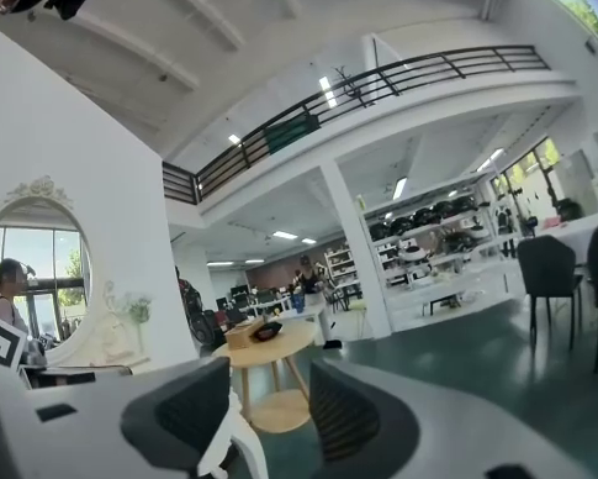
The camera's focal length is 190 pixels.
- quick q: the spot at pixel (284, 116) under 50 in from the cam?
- no
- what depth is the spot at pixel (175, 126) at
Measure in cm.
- around 363.0 cm
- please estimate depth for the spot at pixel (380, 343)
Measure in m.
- around 1.929 m
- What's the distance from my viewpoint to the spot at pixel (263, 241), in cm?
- around 524.5 cm
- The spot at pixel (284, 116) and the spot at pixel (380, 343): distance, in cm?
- around 367.1 cm
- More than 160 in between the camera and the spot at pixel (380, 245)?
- no
